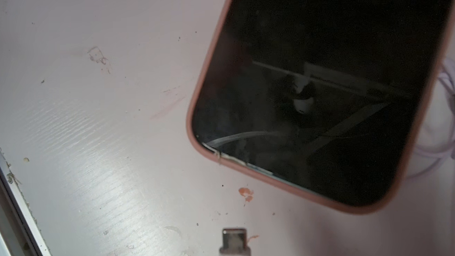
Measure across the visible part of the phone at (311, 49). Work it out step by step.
True span ≈ 7.4 cm
Edges: (220, 19), (431, 90)
Apparent span = sqrt((431 - 220)^2 + (90 - 19)^2) = 223 px
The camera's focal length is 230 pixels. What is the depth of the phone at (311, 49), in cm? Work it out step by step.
Distance from the camera = focal length * true span / apparent span = 230 * 7.4 / 223 = 7.6 cm
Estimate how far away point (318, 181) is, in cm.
7.5
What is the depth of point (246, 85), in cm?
8.4
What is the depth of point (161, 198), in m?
0.195
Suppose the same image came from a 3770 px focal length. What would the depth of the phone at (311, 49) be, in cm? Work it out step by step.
Distance from the camera = focal length * true span / apparent span = 3770 * 7.4 / 223 = 125.1 cm
